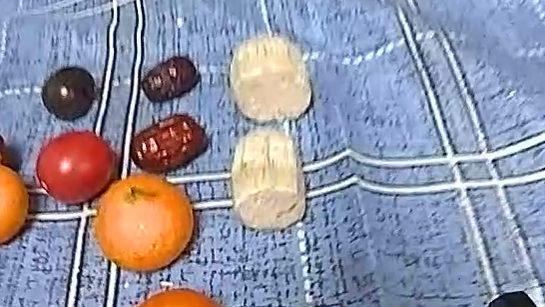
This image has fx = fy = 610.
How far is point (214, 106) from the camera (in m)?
0.286
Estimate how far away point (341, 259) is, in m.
0.214
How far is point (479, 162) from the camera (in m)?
0.239
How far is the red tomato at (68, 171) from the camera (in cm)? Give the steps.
Physical span ≈ 3.3 cm
Edges: (46, 194), (103, 138)
Apparent span = sqrt((103 - 46)^2 + (194 - 138)^2) = 80 px
Distance from the camera = focal length * physical span / apparent span = 610 * 3.3 / 80 = 25.2 cm
